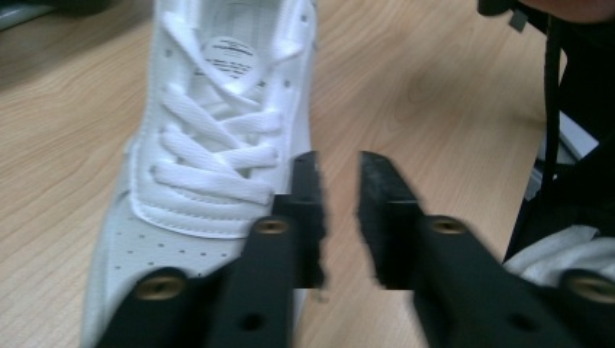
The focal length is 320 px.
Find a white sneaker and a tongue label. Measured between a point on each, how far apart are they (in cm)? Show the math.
White sneaker: pixel (222, 134), depth ≈ 12.7 cm
Tongue label: pixel (231, 55), depth ≈ 14.0 cm
Difference across the image ≈ 3.7 cm
Depth difference = 14.0 − 12.7 = 1.3 cm
Distance = √(difference across the image² + depth difference²) = √(3.7² + 1.3²) = 3.9 cm
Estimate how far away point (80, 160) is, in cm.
18.1
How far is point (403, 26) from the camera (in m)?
0.33
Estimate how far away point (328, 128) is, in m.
0.24
